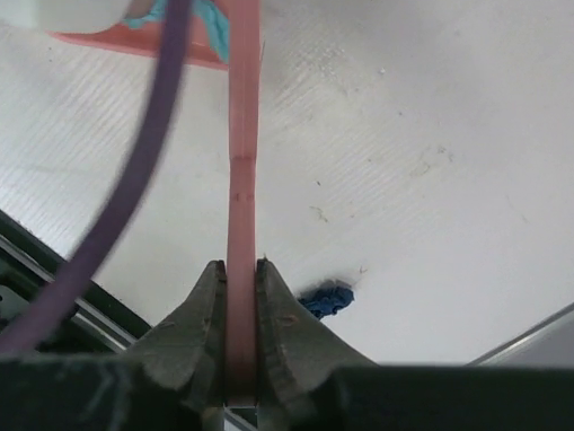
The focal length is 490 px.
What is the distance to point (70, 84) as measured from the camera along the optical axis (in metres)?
0.293

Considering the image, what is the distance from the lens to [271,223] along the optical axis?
13.84 inches

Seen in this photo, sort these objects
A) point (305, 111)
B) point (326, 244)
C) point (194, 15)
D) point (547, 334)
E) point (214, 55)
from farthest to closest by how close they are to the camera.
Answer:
point (547, 334), point (326, 244), point (305, 111), point (214, 55), point (194, 15)

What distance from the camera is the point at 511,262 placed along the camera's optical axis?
383 millimetres

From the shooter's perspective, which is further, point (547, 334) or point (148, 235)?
point (547, 334)

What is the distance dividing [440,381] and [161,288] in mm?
359

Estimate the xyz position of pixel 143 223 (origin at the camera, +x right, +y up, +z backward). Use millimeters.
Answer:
(-105, -6, -344)

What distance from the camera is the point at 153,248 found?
1.162 feet

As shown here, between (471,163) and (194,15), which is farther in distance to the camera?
(471,163)

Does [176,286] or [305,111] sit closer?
[305,111]

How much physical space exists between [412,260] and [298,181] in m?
0.111

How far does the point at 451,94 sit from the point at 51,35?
0.254 meters

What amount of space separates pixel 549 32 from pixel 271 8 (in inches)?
6.68

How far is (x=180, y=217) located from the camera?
0.343m

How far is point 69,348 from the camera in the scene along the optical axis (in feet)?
1.258

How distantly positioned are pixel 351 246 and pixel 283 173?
0.079m

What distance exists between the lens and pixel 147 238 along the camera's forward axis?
1.148 feet

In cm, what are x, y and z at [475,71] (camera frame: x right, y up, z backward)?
(11.7, 9.0, -31.2)

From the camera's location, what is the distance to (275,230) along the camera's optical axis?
35.4cm

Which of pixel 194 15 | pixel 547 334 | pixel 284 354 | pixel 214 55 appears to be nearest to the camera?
pixel 284 354

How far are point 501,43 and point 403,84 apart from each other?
6.2cm

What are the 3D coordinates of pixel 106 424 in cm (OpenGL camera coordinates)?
(-1.1, -1.3, -2.9)

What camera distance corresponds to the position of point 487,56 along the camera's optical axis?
0.308m
